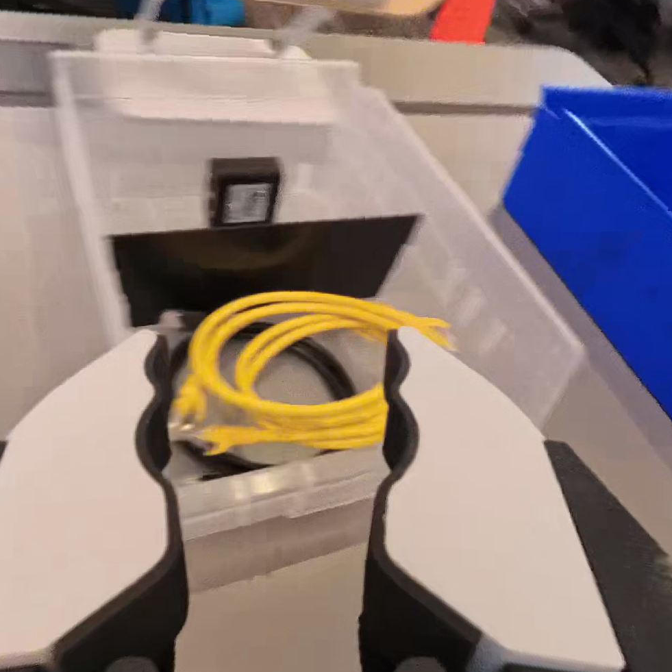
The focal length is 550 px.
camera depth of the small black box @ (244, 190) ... 39.6 cm.
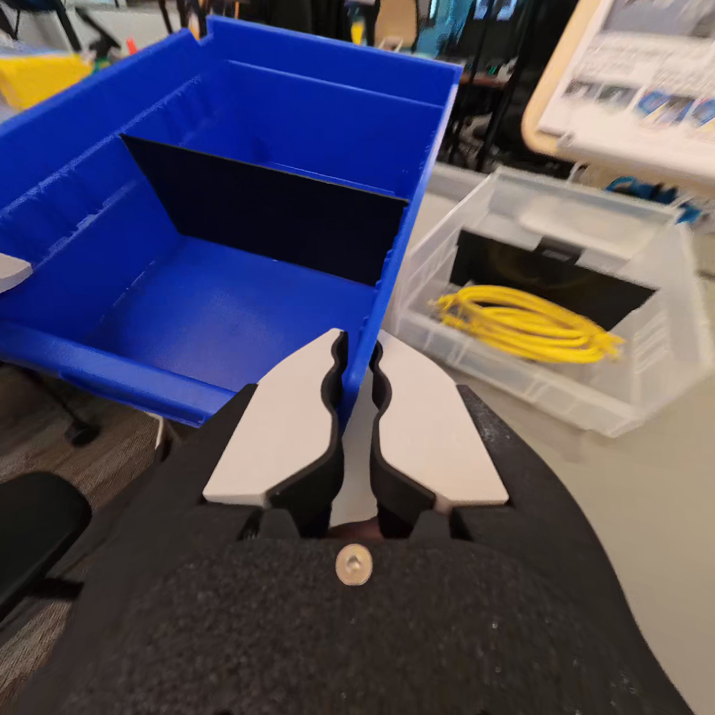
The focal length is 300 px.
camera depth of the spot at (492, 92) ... 213.3 cm.
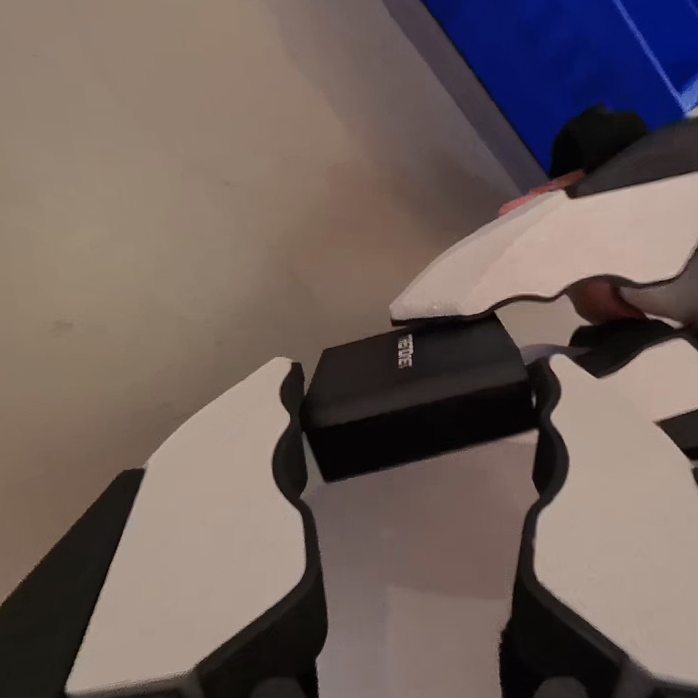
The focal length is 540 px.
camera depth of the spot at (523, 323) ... 33.2 cm.
